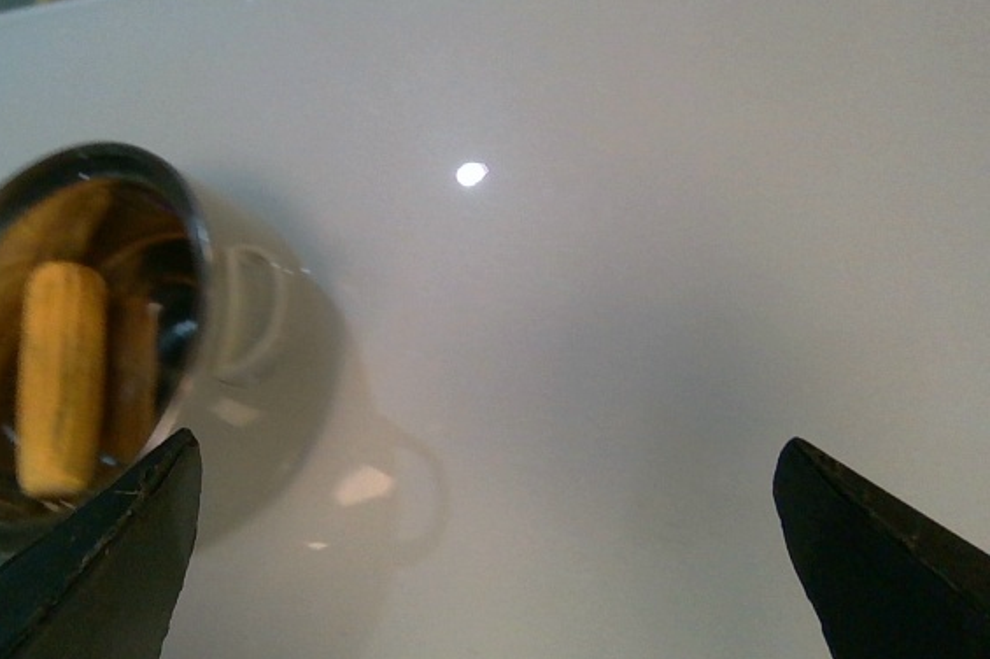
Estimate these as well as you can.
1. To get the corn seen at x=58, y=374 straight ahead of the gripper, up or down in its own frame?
Move down.
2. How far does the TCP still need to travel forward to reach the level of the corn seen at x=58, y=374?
Roughly 271 millimeters ahead of the tips.
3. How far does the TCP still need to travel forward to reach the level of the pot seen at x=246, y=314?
Roughly 234 millimeters ahead of the tips.
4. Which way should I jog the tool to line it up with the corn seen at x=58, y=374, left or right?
My answer: left.
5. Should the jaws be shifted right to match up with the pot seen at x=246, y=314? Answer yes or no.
No.
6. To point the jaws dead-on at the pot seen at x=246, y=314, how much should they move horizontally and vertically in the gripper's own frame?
It's 104 millimeters left and 117 millimeters down.
